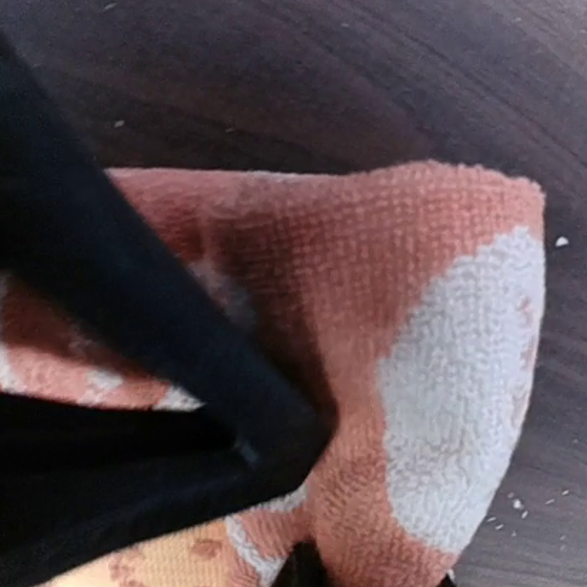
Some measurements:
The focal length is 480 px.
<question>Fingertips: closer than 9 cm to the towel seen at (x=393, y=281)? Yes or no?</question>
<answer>Yes.</answer>
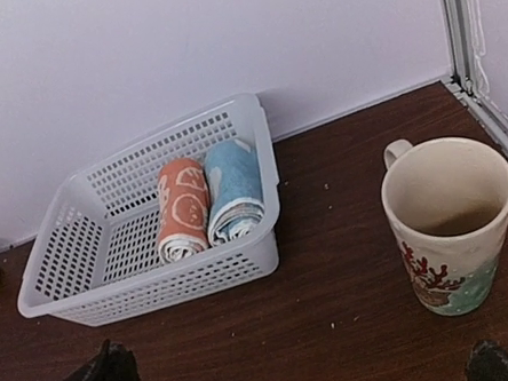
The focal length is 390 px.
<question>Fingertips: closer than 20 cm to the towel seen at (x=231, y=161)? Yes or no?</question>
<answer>No.</answer>
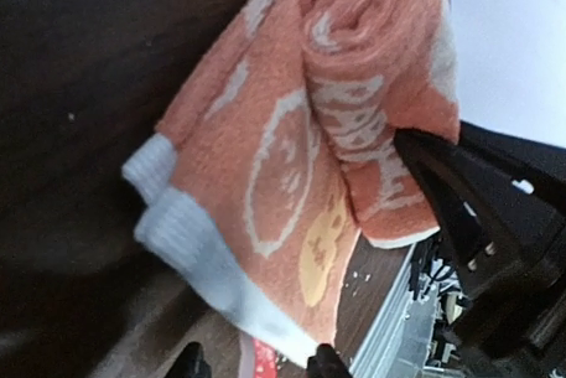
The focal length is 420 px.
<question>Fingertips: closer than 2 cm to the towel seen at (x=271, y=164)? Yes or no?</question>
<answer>No.</answer>
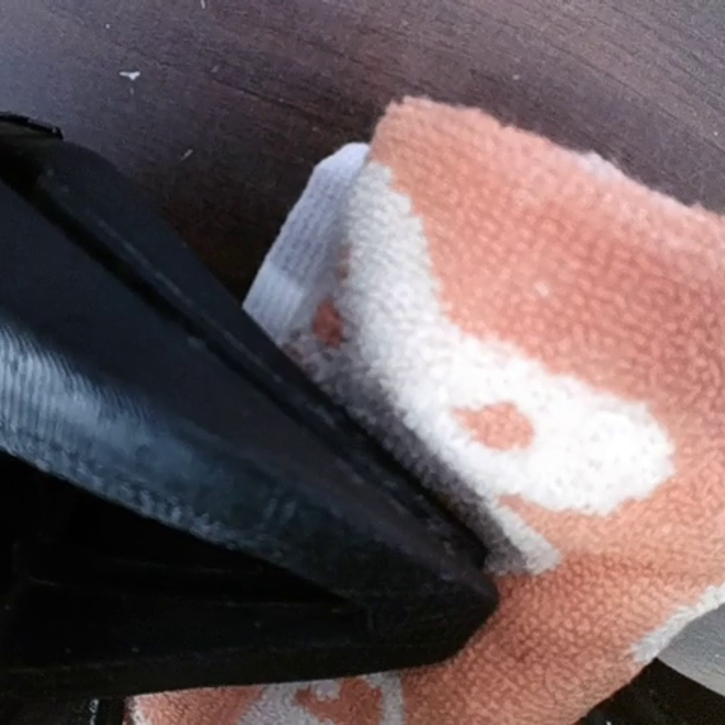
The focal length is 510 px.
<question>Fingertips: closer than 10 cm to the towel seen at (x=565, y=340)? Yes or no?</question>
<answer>Yes.</answer>
